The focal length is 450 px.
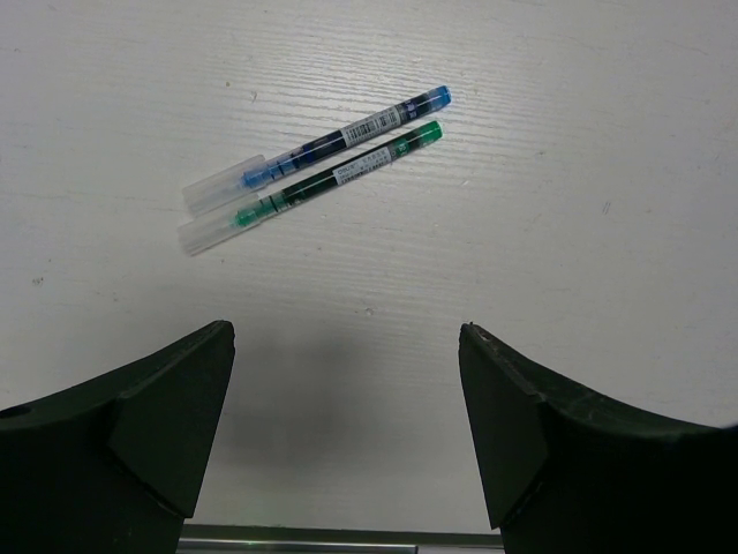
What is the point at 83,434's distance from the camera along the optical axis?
0.234 feet

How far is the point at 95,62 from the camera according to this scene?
0.214 meters

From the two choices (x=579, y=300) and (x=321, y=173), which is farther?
(x=579, y=300)

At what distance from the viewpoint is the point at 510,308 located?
0.253 metres

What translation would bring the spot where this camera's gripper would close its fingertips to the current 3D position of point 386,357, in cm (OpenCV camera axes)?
(2.0, 2.5, 10.2)

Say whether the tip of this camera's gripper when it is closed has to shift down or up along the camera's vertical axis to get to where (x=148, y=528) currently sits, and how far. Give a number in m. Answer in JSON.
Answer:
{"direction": "down", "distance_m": 0.034}

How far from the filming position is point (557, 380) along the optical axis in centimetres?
9.6

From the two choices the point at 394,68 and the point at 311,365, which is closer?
the point at 394,68

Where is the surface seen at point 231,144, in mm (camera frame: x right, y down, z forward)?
(-65, -68, 226)

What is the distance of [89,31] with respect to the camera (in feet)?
0.696

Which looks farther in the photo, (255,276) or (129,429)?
(255,276)

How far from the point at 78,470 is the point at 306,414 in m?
0.188

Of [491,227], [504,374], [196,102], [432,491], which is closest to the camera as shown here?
[504,374]

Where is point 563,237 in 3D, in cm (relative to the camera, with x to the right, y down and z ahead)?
(11.2, -2.4, 24.9)

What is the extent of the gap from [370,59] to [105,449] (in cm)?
20.9

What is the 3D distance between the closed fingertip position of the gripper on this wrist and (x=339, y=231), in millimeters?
98

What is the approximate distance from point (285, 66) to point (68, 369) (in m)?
0.193

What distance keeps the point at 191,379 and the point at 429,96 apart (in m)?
0.178

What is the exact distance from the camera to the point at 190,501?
11.6 cm

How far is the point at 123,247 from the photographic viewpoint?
229 millimetres

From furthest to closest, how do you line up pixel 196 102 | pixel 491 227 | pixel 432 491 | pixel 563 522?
pixel 432 491 → pixel 491 227 → pixel 196 102 → pixel 563 522

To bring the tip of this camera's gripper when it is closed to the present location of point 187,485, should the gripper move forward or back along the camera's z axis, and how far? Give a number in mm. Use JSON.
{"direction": "back", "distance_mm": 36}

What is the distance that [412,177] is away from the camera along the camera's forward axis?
23.7cm

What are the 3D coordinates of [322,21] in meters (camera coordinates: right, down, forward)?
(-0.019, -0.127, 0.220)

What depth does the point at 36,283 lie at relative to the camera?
0.749 ft

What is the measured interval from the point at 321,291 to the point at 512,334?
11.1 cm

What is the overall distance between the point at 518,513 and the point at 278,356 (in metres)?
0.172
